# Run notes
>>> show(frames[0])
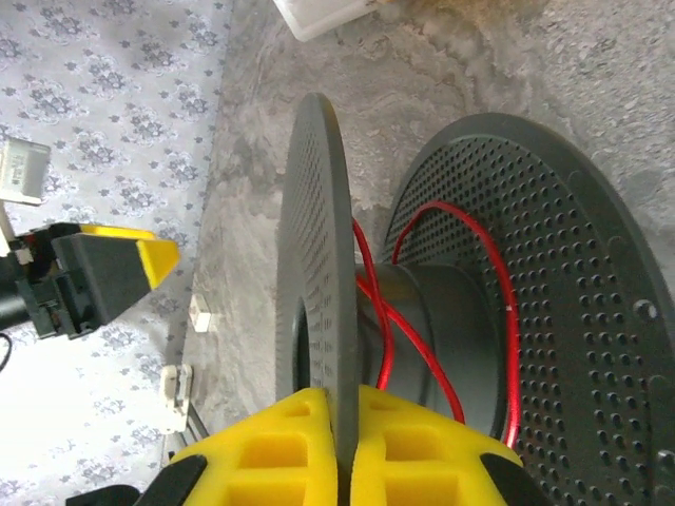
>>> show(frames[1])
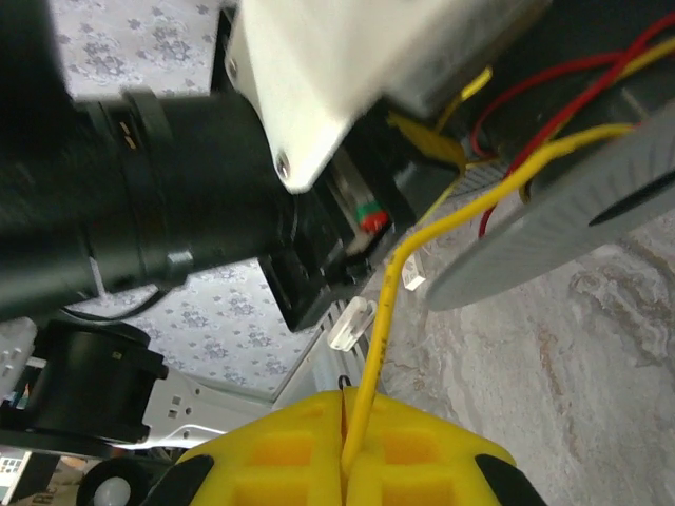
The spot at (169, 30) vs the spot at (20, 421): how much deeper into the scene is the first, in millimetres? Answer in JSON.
{"answer_mm": 257}
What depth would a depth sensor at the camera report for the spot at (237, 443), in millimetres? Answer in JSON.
{"answer_mm": 67}
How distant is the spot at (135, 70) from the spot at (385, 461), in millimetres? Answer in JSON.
{"answer_mm": 613}
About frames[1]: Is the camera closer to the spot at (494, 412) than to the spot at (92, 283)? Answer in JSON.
{"answer": false}
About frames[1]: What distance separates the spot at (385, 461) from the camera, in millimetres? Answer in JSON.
{"answer_mm": 68}
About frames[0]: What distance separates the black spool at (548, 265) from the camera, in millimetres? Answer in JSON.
{"answer_mm": 138}
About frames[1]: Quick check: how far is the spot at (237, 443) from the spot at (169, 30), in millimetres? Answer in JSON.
{"answer_mm": 593}
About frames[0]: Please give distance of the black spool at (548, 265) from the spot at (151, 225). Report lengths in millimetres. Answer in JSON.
{"answer_mm": 669}
